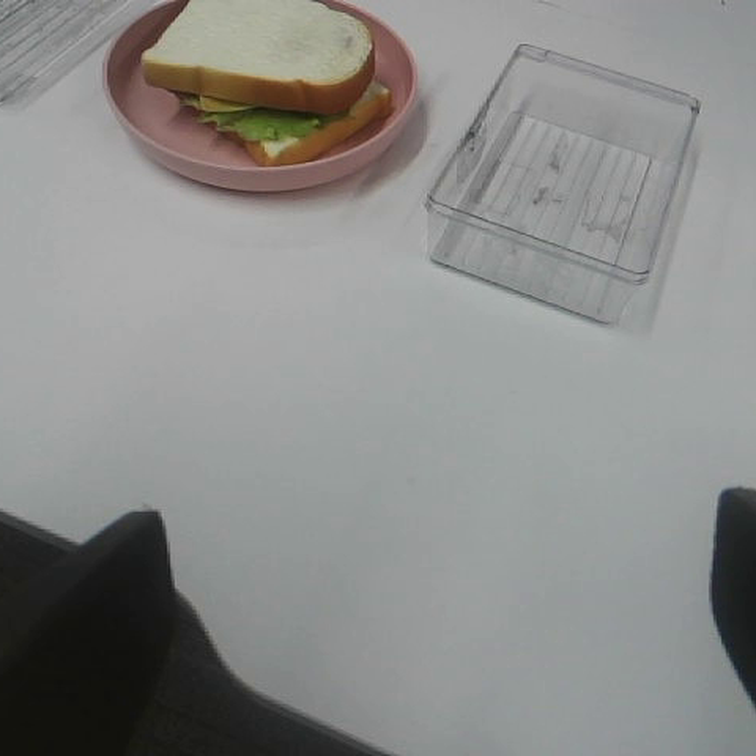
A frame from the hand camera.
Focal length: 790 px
To line the hand up with the sandwich seen at 271,71, how far left or right, and how far up or down in meters? Just the number. Count right and up as positive.
[-0.090, 0.059]
what is distance of the sandwich seen at 271,71 to the camera
Use meters. Just the number.
0.485
